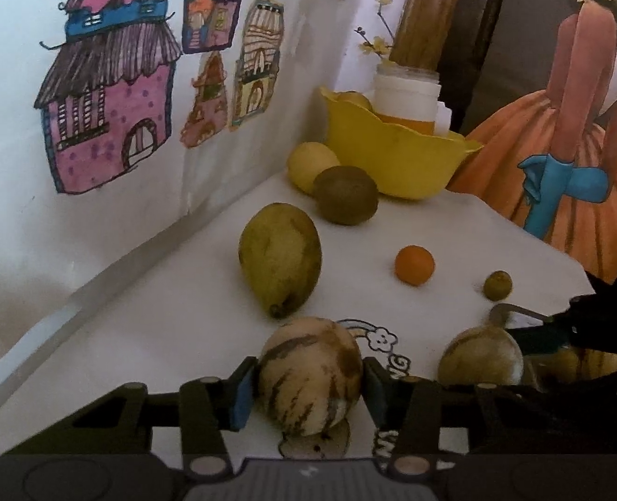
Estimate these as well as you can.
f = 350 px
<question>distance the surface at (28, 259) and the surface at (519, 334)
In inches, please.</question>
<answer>Best guess: 9.9 inches.</answer>
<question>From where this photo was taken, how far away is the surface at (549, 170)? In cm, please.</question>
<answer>The depth is 63.3 centimeters.</answer>
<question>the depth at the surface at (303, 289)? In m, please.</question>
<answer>0.195 meters from the camera.</answer>
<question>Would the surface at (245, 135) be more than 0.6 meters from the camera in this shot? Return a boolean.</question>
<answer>False</answer>
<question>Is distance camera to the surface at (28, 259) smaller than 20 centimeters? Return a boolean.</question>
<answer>True</answer>
